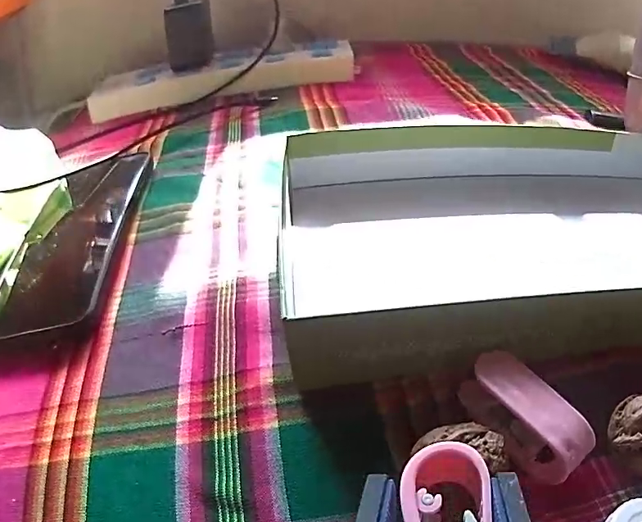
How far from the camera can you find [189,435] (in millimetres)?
173

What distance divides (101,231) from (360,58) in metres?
0.36

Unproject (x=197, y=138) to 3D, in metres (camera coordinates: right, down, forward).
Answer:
(-0.097, -0.096, 0.377)

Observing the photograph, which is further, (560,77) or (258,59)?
(560,77)

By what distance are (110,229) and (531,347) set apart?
224mm

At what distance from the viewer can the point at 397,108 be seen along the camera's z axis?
1.264 ft

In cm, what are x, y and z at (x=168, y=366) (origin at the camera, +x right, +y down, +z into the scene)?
(-6.5, 4.1, 20.1)

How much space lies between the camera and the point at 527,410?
0.461ft

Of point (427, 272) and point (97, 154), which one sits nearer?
point (427, 272)

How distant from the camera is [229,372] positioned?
194mm

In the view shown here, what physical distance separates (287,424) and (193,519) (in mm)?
48

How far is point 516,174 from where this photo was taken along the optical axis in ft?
0.96

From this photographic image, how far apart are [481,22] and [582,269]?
0.46 meters

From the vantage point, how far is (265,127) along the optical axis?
377mm

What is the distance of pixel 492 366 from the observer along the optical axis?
0.505ft

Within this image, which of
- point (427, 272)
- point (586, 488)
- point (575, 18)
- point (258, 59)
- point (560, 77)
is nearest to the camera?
point (586, 488)

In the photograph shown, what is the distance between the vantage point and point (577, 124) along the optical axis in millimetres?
369
